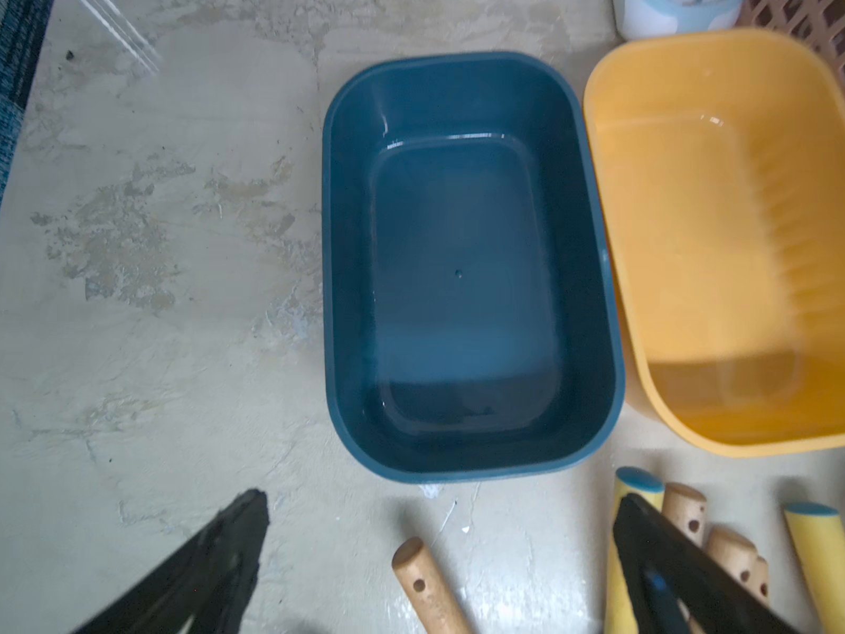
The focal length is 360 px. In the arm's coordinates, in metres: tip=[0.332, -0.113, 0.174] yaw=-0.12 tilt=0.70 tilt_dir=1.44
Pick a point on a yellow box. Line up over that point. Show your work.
Yellow box: pixel (777, 331)
Spot straight below the gripper: (448, 441)
Gap right in the picture ≈ 0.236 m
Gap up in the picture ≈ 0.069 m
Picture right, in the arm's axes = (cos(yaw), sin(yaw)) = (cos(-0.12), sin(-0.12)) = (0.993, -0.120)
Picture up, in the arm's axes = (-sin(yaw), cos(yaw)) = (0.120, 0.993)
Move = gap right * picture right + gap up * picture up = 0.236 * (0.993, -0.120) + 0.069 * (0.120, 0.993) = (0.243, 0.040) m
New position = tip + move = (0.332, -0.113) + (0.243, 0.040) = (0.575, -0.073) m
Length of the move = sqrt(0.243^2 + 0.040^2) = 0.246 m
Lined up before moving (within 0.02 m)? 0.246 >= 0.02, so no
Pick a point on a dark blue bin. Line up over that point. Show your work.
Dark blue bin: pixel (475, 366)
Spot straight below the gripper: (448, 441)
Gap right in the picture ≈ 0.018 m
Gap up in the picture ≈ 0.048 m
Picture right, in the arm's axes = (cos(yaw), sin(yaw)) = (cos(-0.12), sin(-0.12)) = (0.993, -0.120)
Picture up, in the arm's axes = (-sin(yaw), cos(yaw)) = (0.120, 0.993)
Move = gap right * picture right + gap up * picture up = 0.018 * (0.993, -0.120) + 0.048 * (0.120, 0.993) = (0.024, 0.046) m
New position = tip + move = (0.332, -0.113) + (0.024, 0.046) = (0.356, -0.067) m
Length of the move = sqrt(0.024^2 + 0.046^2) = 0.052 m
Lined up before moving (within 0.02 m)? 0.052 >= 0.02, so no
